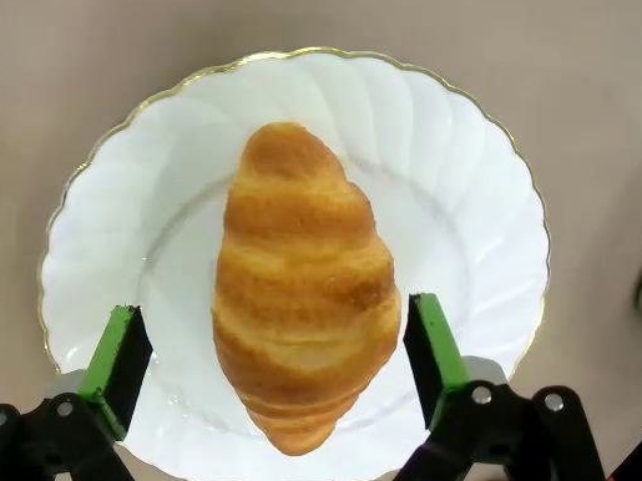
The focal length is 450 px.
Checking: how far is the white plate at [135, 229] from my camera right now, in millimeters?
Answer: approximately 162 mm
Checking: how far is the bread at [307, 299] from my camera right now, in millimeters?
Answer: approximately 133 mm
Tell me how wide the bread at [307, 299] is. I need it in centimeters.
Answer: approximately 6.2 cm
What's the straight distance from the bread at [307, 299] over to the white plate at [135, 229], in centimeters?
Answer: approximately 7.0 cm
